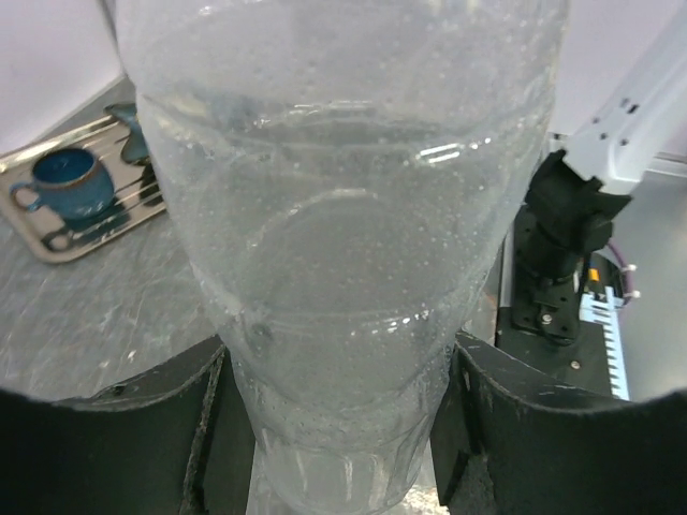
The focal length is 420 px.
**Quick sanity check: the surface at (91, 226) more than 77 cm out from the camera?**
no

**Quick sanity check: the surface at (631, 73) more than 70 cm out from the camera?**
no

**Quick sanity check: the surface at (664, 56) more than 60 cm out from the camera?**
no

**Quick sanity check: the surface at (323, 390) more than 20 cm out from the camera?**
no

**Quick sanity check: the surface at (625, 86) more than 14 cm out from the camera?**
yes

